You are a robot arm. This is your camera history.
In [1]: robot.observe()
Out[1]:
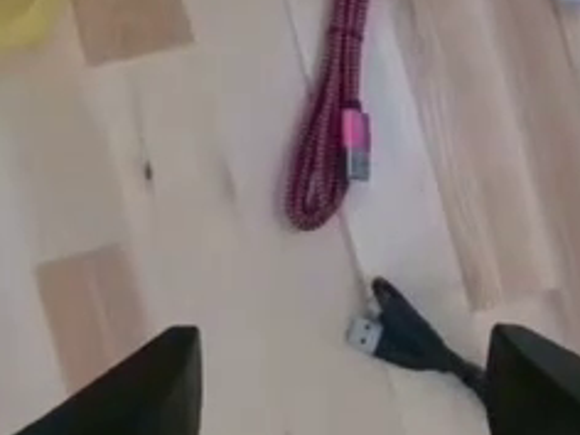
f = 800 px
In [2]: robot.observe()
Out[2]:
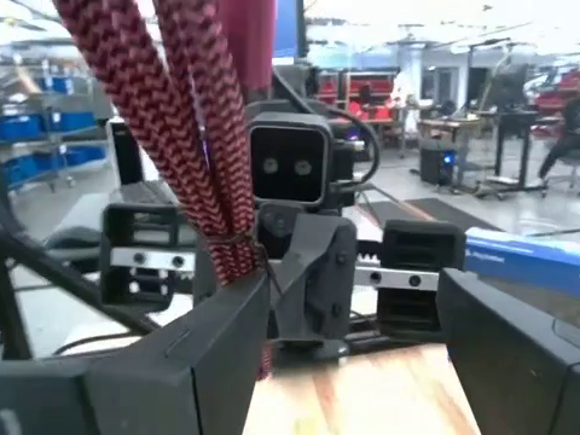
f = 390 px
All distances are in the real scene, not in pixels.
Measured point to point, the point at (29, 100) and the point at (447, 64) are 480 centimeters apart.
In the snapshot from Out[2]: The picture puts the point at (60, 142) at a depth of 471 centimeters.
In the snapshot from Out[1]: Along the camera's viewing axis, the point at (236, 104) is 34 centimeters out.
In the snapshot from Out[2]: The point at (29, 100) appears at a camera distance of 442 centimeters.
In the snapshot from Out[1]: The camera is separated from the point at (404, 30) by 35 centimeters.
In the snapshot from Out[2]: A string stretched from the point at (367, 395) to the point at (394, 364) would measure 8 centimeters.
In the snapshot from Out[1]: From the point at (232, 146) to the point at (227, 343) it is 8 centimeters.
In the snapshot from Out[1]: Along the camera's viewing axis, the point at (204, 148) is 34 centimeters out.
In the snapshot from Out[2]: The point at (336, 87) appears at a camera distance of 471 centimeters.
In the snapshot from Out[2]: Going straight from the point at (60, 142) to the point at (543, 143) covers 568 centimeters.
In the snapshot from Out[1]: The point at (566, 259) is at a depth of 36 centimeters.
